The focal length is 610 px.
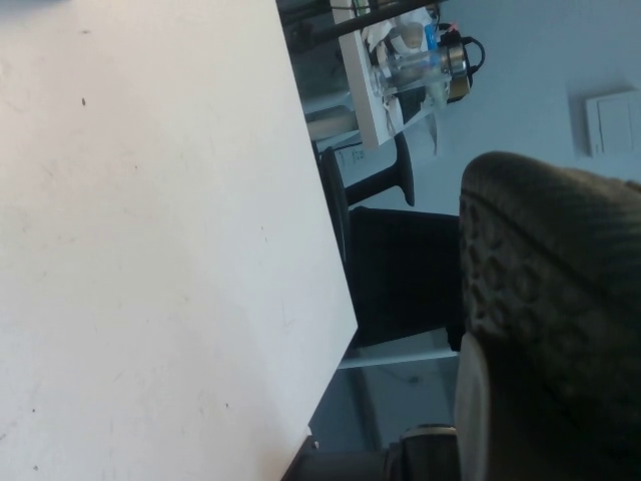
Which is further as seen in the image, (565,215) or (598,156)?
(598,156)

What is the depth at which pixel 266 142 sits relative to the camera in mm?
621

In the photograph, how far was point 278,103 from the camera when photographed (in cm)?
67.4

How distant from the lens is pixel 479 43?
2.785 meters

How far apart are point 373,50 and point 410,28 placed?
0.259m

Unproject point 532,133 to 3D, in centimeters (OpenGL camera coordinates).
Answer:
(99.4, 55.6, -282.7)

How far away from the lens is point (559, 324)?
0.089 m

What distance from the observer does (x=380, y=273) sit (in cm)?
167.6

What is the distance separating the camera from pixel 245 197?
0.548 m

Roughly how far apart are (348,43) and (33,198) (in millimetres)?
1014

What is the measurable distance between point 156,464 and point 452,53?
45.16 inches

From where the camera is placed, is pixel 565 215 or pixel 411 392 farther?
pixel 411 392

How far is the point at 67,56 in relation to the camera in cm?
35.2

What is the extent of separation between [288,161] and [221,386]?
303mm

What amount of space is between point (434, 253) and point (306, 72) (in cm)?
122.1

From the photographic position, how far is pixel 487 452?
70mm

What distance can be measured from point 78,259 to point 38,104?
3.30 inches

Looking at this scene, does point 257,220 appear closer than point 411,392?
Yes

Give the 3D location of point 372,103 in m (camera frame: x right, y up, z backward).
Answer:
(0.113, 0.311, -1.257)

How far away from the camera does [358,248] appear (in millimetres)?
1694

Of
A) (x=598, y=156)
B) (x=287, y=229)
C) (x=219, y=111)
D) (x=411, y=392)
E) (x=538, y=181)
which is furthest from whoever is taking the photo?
(x=411, y=392)

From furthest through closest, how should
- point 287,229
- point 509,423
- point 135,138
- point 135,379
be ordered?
point 287,229 > point 135,138 > point 135,379 > point 509,423

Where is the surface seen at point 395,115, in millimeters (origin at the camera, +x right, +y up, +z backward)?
(189, 336, -1478)
